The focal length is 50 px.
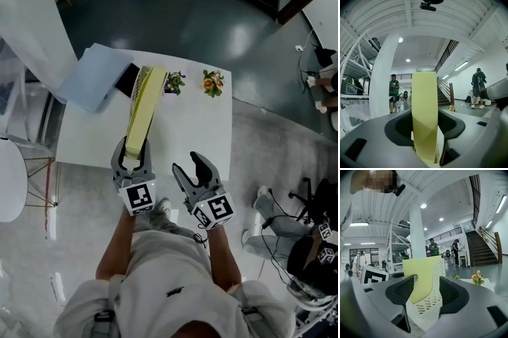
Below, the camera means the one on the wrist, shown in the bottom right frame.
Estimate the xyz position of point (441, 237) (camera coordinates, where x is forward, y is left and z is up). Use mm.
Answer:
(6624, -2557, 2331)

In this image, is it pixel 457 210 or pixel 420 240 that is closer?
pixel 420 240

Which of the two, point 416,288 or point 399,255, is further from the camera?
point 399,255

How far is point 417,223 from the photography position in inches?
42.77

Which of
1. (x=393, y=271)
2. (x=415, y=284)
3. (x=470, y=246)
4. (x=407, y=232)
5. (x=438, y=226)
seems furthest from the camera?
(x=438, y=226)

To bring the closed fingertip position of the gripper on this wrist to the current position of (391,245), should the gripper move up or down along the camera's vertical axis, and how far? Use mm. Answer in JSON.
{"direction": "up", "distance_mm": 242}

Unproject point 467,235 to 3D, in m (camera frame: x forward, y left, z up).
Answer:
(3.709, -4.302, 1.849)

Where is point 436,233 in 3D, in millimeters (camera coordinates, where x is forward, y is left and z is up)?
(7152, -1885, 3119)

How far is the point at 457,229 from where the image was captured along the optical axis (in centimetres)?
492.0

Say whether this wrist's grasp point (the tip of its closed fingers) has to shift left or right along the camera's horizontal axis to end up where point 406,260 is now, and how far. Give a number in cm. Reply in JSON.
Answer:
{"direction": "left", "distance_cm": 7.1}

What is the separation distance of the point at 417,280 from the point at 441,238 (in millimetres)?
7318

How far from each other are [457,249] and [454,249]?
193 mm

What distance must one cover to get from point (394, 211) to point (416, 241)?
171.1 cm

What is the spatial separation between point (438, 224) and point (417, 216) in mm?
6891

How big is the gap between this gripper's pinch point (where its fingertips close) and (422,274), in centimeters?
12.6

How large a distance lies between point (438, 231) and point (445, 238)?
68.08 inches

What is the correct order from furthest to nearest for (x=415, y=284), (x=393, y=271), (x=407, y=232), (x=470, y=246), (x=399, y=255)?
(x=470, y=246) > (x=407, y=232) > (x=399, y=255) > (x=393, y=271) > (x=415, y=284)

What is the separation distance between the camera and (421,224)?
1162 millimetres

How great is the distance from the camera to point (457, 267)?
7.109 ft

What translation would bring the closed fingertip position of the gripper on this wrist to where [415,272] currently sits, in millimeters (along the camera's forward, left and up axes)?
(100, 37, -34)

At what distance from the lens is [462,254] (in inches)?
79.93

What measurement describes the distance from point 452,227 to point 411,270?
7597mm

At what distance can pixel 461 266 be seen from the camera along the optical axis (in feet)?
6.872

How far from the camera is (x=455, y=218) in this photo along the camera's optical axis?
491.5 cm

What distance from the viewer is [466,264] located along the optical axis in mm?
1862

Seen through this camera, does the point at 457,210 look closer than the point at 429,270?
No

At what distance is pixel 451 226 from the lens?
5736 mm
